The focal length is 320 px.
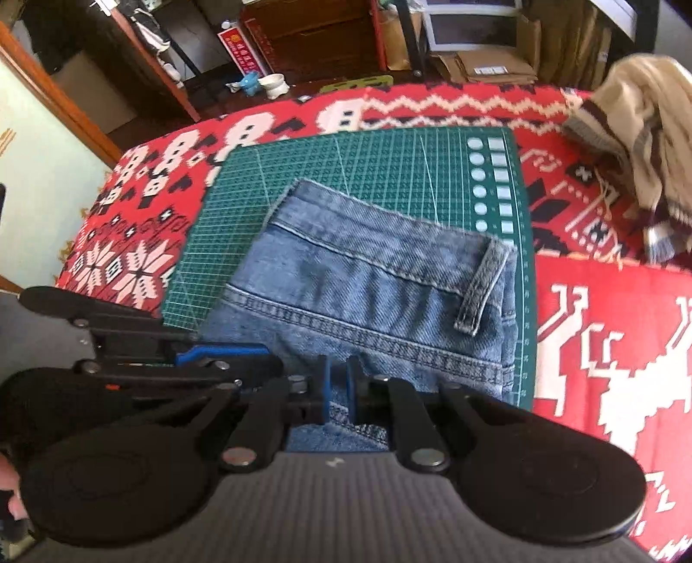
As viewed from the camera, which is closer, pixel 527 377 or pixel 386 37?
pixel 527 377

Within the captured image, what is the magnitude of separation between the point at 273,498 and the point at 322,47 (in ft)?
4.991

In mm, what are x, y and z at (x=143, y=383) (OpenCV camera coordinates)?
(-71, 37, 102)

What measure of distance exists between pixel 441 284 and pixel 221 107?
5.850 feet

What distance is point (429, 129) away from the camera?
258 millimetres

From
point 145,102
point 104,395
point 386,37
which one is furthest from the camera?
point 145,102

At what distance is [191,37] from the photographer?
139.7 centimetres

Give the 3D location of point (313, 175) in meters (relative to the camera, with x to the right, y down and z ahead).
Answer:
(-0.018, -0.099, 0.279)

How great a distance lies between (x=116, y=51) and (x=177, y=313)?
7.684 feet

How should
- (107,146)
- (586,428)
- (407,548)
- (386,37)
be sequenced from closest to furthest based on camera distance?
(407,548)
(586,428)
(386,37)
(107,146)

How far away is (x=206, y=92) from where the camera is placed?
1.606 metres

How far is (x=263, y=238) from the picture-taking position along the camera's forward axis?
21.4 centimetres

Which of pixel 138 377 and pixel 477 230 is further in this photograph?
pixel 477 230

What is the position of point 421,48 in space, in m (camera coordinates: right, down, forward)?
(0.382, -1.019, 1.073)

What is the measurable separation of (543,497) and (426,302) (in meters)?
0.138

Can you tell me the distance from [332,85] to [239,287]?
1234 mm

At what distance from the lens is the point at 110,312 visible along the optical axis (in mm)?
139

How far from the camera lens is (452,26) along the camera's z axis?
3.302 feet

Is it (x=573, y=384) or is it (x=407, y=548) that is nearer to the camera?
(x=407, y=548)

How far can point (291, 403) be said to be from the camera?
8.9 cm

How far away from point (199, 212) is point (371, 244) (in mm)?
204

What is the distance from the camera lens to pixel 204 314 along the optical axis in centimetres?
25.1

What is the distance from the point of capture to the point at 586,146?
193mm
